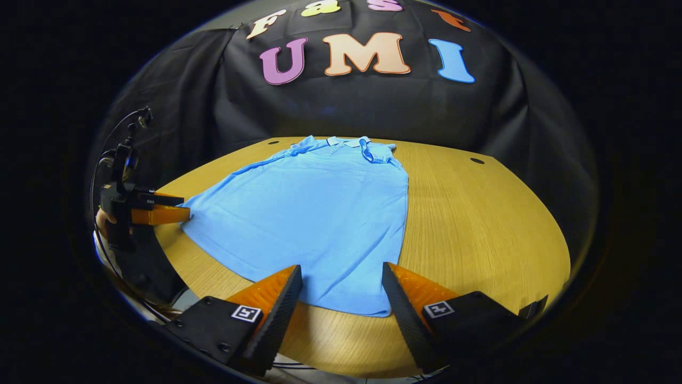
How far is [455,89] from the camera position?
432mm

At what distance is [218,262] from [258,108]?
904mm

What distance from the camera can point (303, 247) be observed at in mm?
179

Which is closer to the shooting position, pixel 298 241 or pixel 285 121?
pixel 298 241

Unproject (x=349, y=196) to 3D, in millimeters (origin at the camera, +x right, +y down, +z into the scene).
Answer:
(13, 0, 276)

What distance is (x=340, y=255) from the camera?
0.168 meters

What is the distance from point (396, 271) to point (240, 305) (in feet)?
0.382

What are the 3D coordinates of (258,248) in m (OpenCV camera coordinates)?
(-0.097, 0.068, 0.175)

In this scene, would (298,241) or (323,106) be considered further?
(323,106)

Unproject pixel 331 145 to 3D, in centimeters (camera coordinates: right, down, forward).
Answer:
(-3.5, -20.6, 58.0)

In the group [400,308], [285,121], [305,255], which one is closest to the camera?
[400,308]

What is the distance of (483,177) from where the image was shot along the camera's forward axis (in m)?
0.330

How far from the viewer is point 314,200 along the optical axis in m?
0.268

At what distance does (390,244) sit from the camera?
7.00 inches

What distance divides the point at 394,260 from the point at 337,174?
0.245 metres

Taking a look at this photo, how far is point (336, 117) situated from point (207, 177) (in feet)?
1.909

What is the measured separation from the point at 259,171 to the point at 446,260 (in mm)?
429

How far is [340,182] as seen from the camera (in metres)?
0.325

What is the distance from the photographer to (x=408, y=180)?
12.69 inches

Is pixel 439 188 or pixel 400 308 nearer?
pixel 400 308

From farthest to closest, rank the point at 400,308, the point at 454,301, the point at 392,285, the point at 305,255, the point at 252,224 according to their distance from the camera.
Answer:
1. the point at 252,224
2. the point at 305,255
3. the point at 392,285
4. the point at 400,308
5. the point at 454,301

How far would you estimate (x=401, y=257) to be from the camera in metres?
0.159

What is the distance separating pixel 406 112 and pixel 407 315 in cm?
72.5
